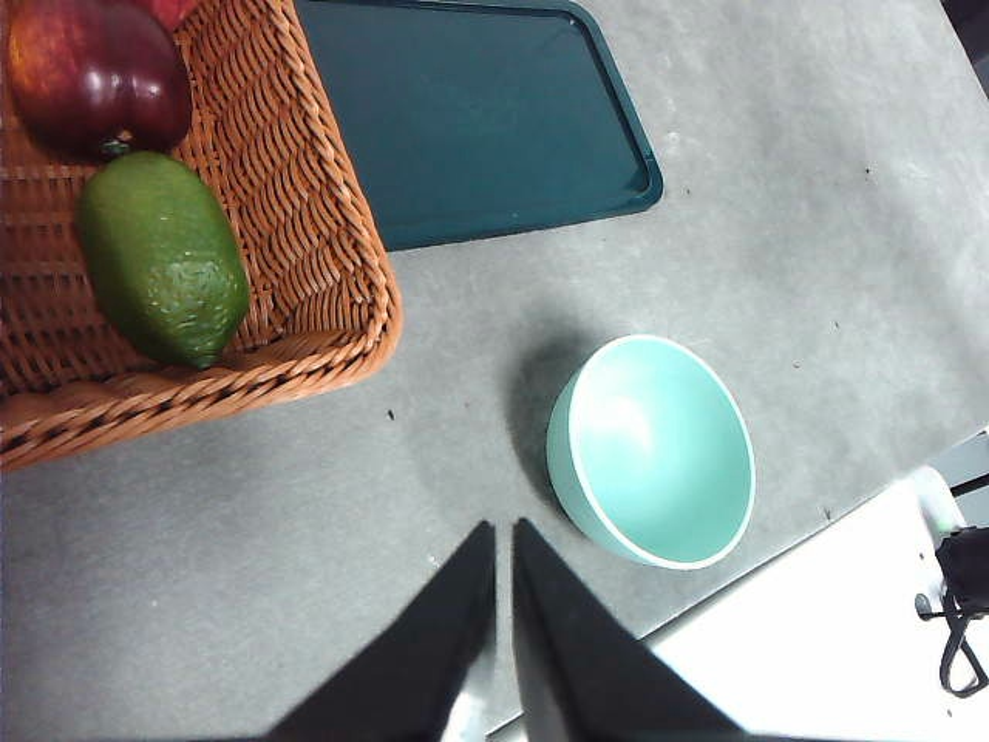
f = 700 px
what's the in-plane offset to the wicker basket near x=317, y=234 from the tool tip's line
8.4cm to the left and 2.0cm up to line up with the wicker basket near x=317, y=234.
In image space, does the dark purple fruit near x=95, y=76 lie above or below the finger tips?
The dark purple fruit near x=95, y=76 appears above the finger tips in the image.
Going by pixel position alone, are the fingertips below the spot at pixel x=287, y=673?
No.
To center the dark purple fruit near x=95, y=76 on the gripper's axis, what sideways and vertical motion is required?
Go 15.3cm to the left and 8.2cm up.
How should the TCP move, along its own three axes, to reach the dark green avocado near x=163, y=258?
Travel 12.5cm to the left, 2.0cm up and 14.8cm forward.
